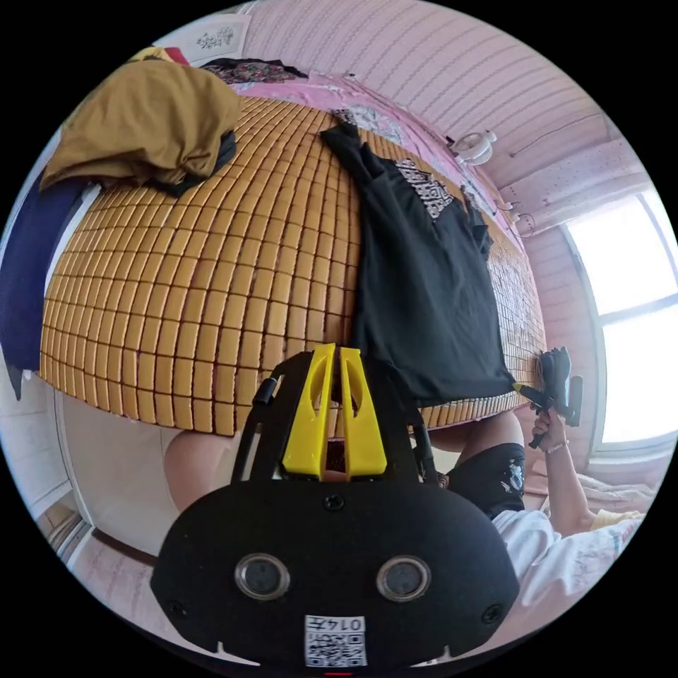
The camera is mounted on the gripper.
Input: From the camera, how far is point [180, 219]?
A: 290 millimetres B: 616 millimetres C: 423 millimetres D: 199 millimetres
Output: D
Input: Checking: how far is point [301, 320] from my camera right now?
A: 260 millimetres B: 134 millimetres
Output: A
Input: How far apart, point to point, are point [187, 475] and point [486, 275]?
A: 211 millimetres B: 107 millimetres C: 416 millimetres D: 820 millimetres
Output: D
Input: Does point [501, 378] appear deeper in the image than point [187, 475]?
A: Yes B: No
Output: A
